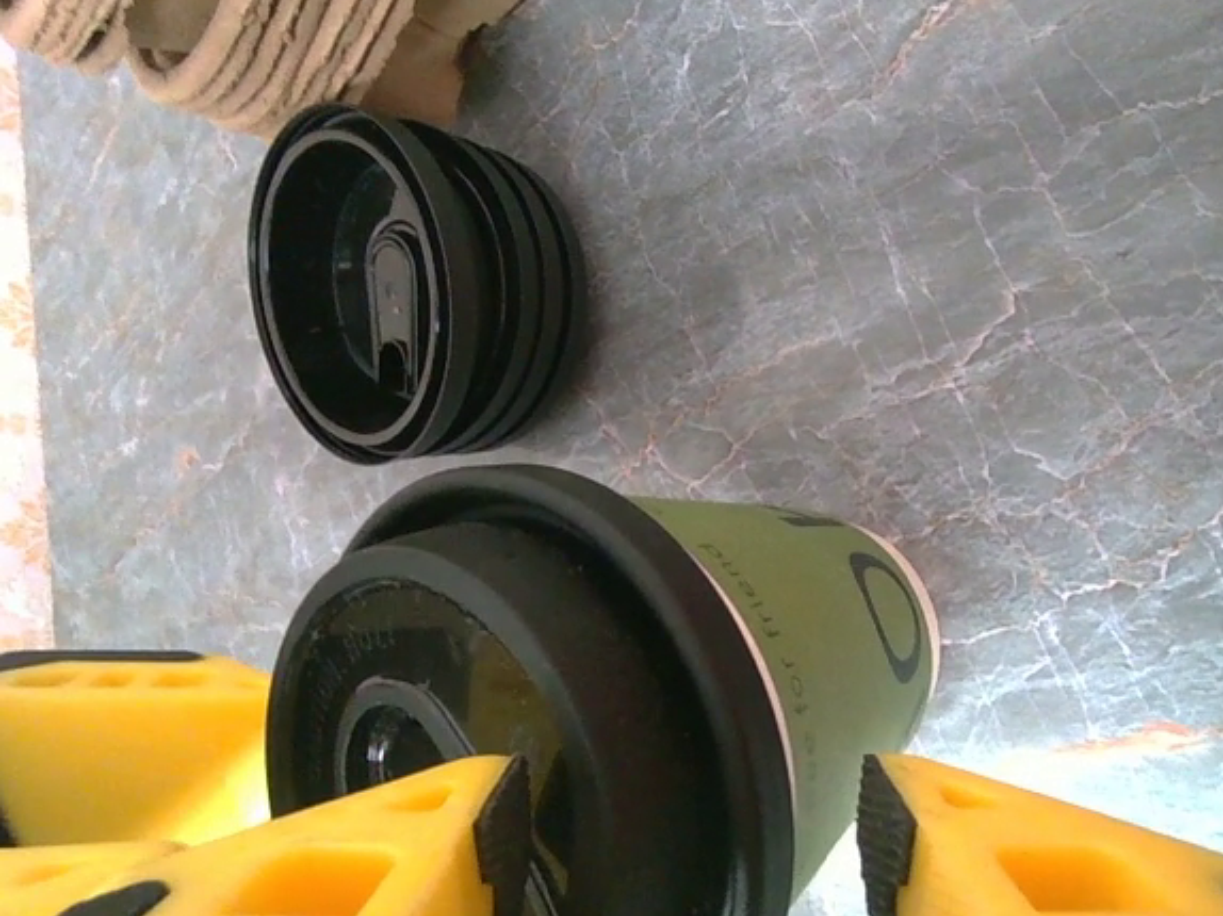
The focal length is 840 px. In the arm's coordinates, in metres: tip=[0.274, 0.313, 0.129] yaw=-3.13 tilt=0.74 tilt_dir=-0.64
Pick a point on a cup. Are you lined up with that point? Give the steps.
Cup: pixel (810, 616)
Where the gripper would land if it went straight down: (693, 791)
Error right in the picture ≈ -0.006 m (as if seen from straight overhead; perspective puts the point's pixel right of the landing spot)
Error up in the picture ≈ 0.013 m
Picture right, in the arm's axes = (cos(yaw), sin(yaw)) = (cos(-3.13), sin(-3.13)) = (-1.000, -0.012)
Picture up, in the arm's axes = (-sin(yaw), cos(yaw)) = (0.012, -1.000)
Move = error right × picture right + error up × picture up = -0.006 × (-1.000, -0.012) + 0.013 × (0.012, -1.000) = (0.006, -0.013) m
Target = tip + move = (0.274, 0.313) + (0.006, -0.013) = (0.280, 0.300) m
Length of the move = √(0.006² + (-0.013)²) = 0.014 m
Lined up (within 0.02 m)? 0.014 < 0.02, so yes
